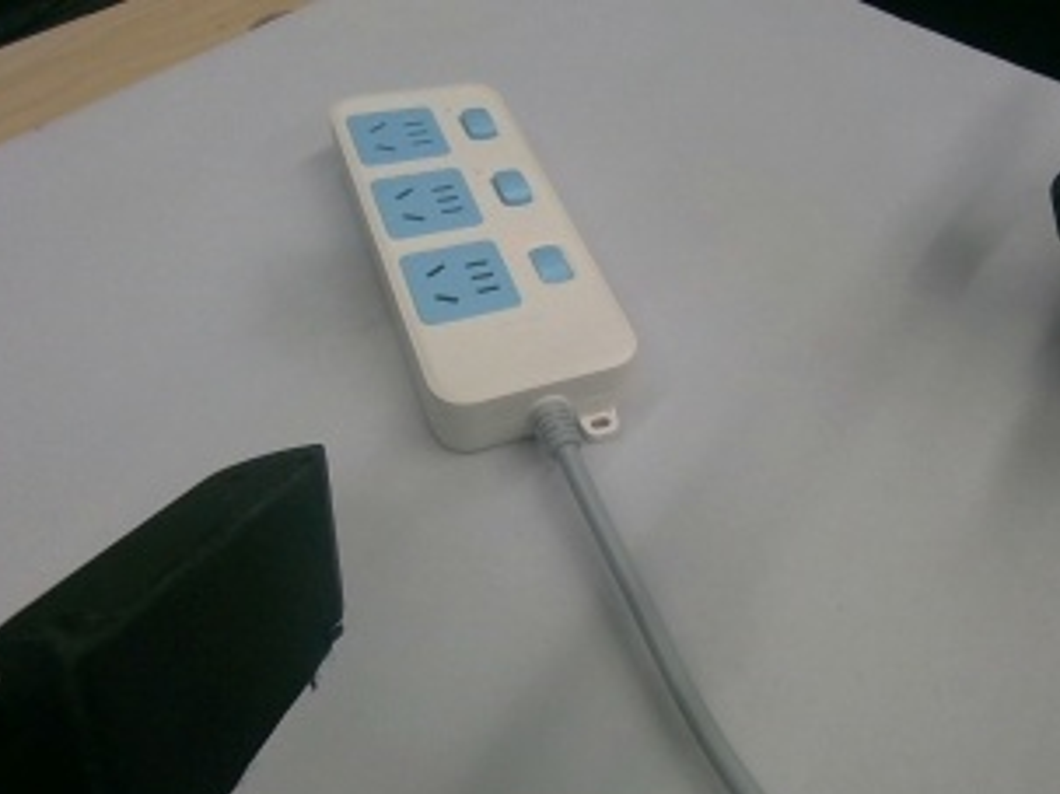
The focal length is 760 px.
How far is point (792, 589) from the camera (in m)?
0.24
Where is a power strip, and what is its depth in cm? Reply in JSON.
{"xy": [516, 330], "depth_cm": 24.9}
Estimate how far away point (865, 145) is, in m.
0.39
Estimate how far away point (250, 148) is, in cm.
32.3
